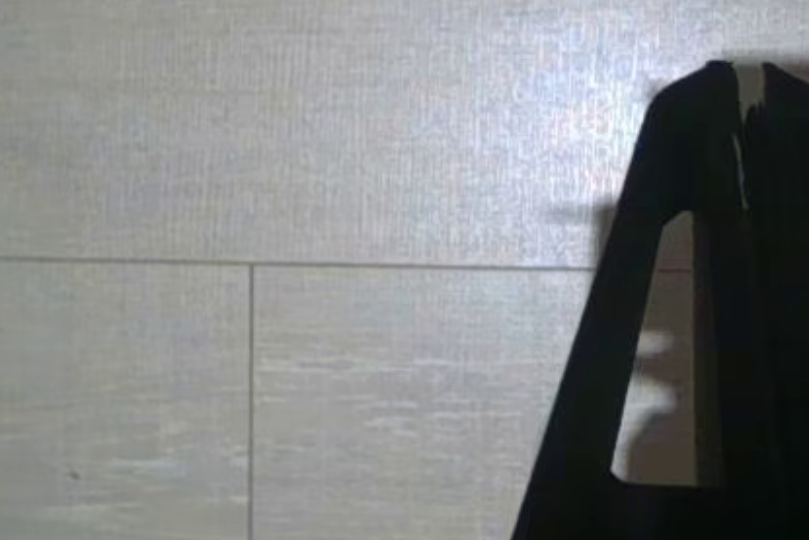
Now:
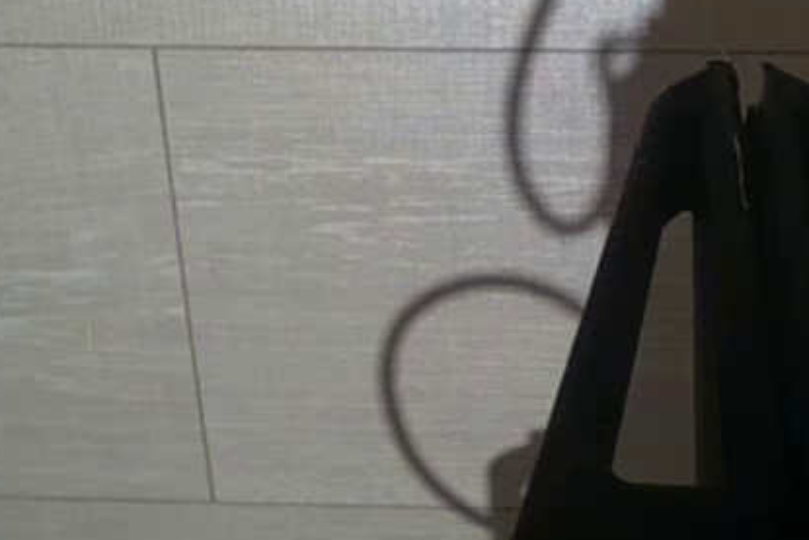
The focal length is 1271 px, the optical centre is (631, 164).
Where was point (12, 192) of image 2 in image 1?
[116, 387]
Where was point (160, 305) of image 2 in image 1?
[227, 492]
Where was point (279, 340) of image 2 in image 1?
[327, 526]
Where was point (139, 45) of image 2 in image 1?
[240, 261]
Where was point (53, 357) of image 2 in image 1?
out of view
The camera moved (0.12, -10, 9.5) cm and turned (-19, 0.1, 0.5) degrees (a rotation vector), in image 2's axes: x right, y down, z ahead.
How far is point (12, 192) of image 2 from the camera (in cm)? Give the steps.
Match in image 1: (116, 387)
Lens distortion: small
Without the rotation = (116, 387) rotated by (19, -0.1, -0.5) degrees = (115, -34)
Parallax in y = -34 - 192 = -226 px
Pixels from centre = -34 - 164 = -198 px
Depth = (focal length * move down - pixels from centre * move ahead) / parallax = (1271 * (-10) - (-198) * 9.5) / (-226) = (-12710 - (-1881)) / (-226) = -10829 / (-226) = 47.9 cm
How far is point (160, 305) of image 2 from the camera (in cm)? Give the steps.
Match in image 1: (227, 492)
Lens distortion: small
Without the rotation = (227, 492) rotated by (19, -0.1, -0.5) degrees = (237, 67)
Parallax in y = 67 - 305 = -238 px
Pixels from centre = 67 - 164 = -97 px
Depth = (focal length * move down - pixels from centre * move ahead) / parallax = (1271 * (-10) - (-97) * 9.5) / (-238) = (-12710 - (-921.5)) / (-238) = -11788.5 / (-238) = 49.5 cm
